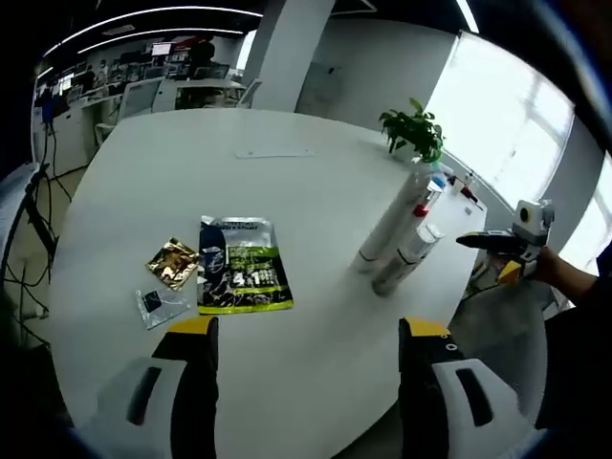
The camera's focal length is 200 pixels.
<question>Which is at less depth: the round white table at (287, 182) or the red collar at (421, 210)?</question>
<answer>red collar</answer>
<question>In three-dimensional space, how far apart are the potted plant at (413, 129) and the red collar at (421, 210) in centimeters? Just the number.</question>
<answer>83.8</answer>
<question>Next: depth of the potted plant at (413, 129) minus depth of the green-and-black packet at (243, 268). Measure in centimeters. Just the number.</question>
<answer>58.6</answer>
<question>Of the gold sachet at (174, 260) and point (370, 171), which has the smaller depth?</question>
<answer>gold sachet at (174, 260)</answer>
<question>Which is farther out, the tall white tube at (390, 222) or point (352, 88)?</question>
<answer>point (352, 88)</answer>
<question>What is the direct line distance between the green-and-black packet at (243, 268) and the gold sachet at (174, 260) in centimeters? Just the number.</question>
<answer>9.7</answer>
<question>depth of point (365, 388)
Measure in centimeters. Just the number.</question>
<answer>17.7</answer>
